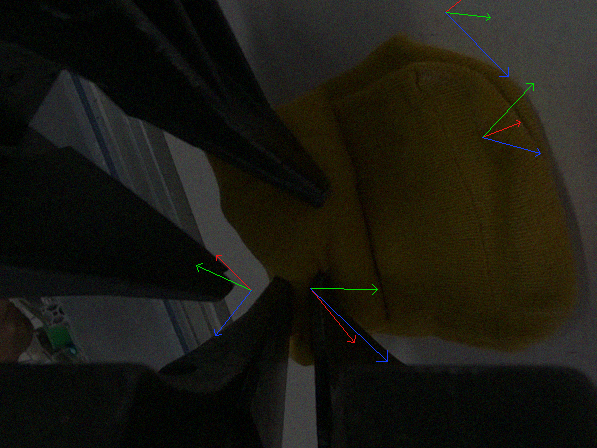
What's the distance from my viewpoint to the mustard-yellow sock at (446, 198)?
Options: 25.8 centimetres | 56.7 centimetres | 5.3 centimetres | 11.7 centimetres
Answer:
11.7 centimetres
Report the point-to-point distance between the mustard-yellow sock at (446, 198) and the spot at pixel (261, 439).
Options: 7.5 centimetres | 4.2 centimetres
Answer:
7.5 centimetres
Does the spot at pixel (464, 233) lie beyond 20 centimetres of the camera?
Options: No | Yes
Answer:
No
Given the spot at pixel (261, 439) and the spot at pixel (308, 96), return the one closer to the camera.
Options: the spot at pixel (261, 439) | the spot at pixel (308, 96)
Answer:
the spot at pixel (261, 439)
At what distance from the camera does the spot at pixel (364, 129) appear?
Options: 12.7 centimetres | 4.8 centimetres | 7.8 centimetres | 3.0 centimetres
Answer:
12.7 centimetres
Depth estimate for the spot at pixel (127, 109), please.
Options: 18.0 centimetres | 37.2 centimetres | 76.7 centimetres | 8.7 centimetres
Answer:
8.7 centimetres
